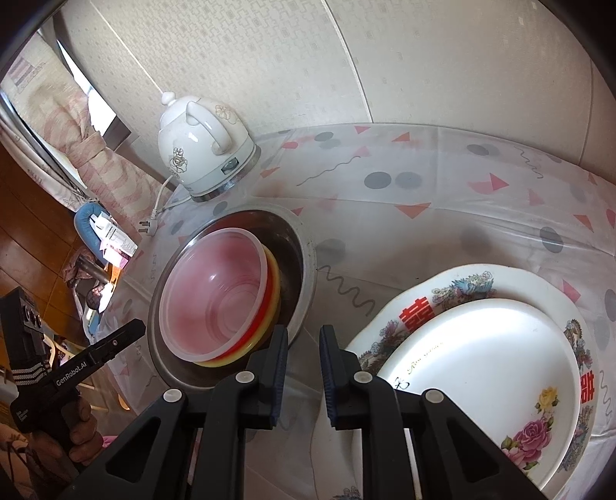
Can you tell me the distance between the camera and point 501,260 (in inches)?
5.69

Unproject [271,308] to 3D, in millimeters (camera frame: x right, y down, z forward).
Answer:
(-21, 26, 152)

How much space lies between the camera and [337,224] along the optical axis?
0.23 meters

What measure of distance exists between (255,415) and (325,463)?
74mm

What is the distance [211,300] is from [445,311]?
0.636ft

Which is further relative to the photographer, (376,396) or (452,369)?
(452,369)

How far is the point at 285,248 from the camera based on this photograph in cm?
18.2

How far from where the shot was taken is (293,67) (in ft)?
0.86

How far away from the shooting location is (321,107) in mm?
322

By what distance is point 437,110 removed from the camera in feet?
0.81

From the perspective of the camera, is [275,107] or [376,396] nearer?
[376,396]

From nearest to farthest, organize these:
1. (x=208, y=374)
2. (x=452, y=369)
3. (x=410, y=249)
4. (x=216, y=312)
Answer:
1. (x=452, y=369)
2. (x=208, y=374)
3. (x=410, y=249)
4. (x=216, y=312)

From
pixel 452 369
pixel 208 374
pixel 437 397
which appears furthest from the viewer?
pixel 208 374

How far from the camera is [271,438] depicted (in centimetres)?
14.8

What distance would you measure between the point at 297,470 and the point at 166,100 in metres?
0.48

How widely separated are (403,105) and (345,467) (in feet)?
1.34

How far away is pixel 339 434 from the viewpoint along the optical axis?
0.11 metres

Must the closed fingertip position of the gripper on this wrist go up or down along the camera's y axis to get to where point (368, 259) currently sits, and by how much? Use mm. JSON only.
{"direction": "up", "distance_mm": 45}

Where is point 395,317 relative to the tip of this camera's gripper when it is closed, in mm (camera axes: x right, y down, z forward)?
(53, -8, 2)

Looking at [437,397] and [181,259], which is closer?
[437,397]

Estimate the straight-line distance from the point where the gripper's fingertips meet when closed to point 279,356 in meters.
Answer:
0.04

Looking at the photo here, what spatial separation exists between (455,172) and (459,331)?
0.18 metres

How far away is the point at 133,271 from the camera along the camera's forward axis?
37.0 cm

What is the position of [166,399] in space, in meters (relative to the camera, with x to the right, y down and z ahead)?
(-0.047, 0.045, 0.062)

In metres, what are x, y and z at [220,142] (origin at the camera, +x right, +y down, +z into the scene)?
(-0.107, -0.165, 0.263)

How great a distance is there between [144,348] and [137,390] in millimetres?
60

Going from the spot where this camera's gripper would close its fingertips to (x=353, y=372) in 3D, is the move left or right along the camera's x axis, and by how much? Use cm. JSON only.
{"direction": "right", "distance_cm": 1.8}
